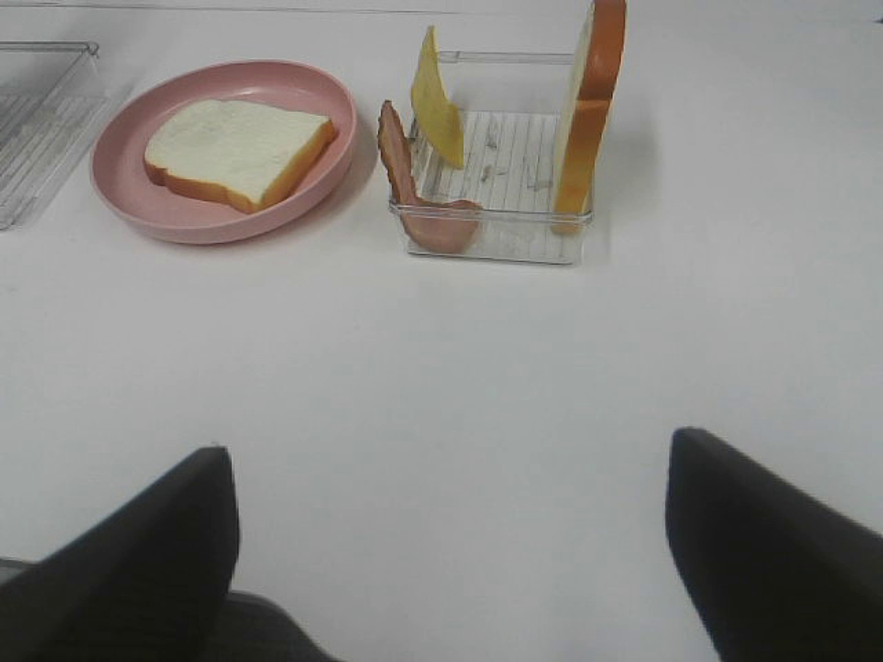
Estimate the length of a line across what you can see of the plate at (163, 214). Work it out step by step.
Real size ≈ 20.0 cm
Opposite edges: (93, 185), (356, 120)
Size in the image = sqrt((356 - 93)^2 + (185 - 120)^2) = 271 px
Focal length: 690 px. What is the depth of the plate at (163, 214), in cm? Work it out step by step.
Distance from the camera = focal length * real size / size in the image = 690 * 20.0 / 271 = 50.9 cm
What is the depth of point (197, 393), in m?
0.424
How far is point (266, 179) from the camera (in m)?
0.508
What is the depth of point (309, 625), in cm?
33.5
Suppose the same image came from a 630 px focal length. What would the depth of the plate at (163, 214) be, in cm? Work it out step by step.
Distance from the camera = focal length * real size / size in the image = 630 * 20.0 / 271 = 46.5 cm
